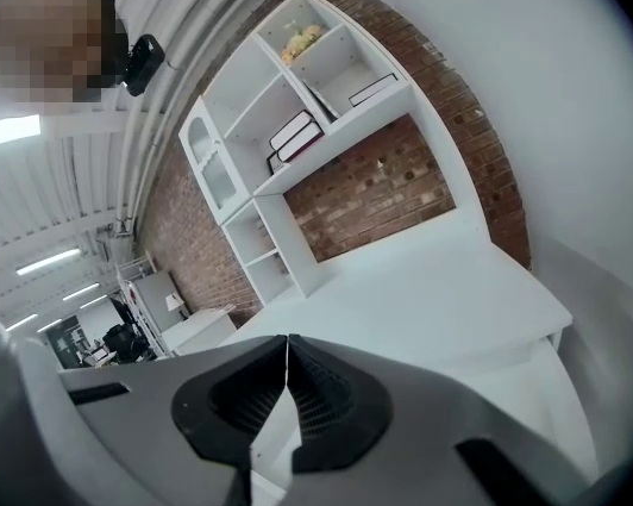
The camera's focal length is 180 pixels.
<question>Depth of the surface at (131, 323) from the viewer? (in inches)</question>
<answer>100.2 inches</answer>
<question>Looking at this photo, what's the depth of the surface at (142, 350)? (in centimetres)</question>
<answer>231.1 centimetres</answer>
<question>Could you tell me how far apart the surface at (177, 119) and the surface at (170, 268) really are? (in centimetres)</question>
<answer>194.3 centimetres</answer>
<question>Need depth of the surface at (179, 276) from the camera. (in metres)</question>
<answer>2.027 metres</answer>
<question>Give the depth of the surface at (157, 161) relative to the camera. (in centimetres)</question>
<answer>144.1 centimetres</answer>
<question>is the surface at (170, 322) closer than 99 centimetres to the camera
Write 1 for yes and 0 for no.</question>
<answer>0</answer>
